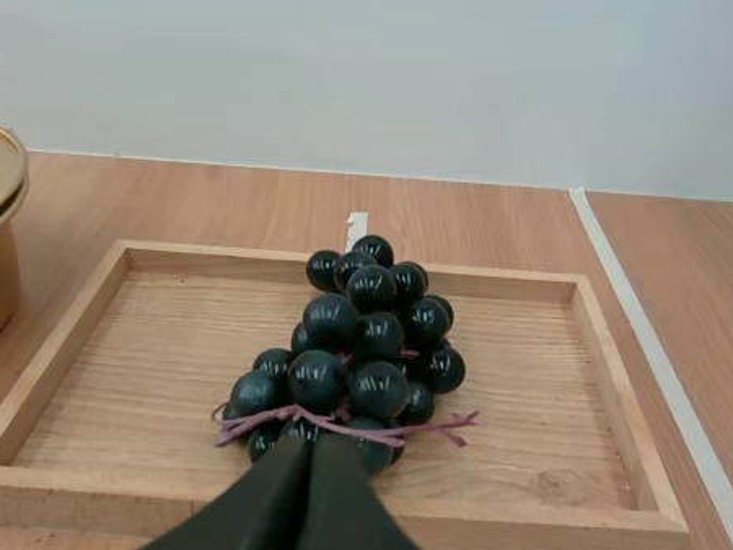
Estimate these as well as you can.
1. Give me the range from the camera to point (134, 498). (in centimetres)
Point (134, 498) lies at roughly 22.1 centimetres from the camera.
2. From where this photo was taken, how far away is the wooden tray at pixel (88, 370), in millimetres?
The distance between the lens and the wooden tray at pixel (88, 370) is 289 millimetres.
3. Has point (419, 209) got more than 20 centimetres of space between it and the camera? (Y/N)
Y
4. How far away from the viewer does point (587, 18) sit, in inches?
The camera sees point (587, 18) at a depth of 16.4 inches.
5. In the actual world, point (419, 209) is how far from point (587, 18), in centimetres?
Going straight from point (419, 209) to point (587, 18) covers 16.7 centimetres.
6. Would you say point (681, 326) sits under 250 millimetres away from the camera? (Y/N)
N
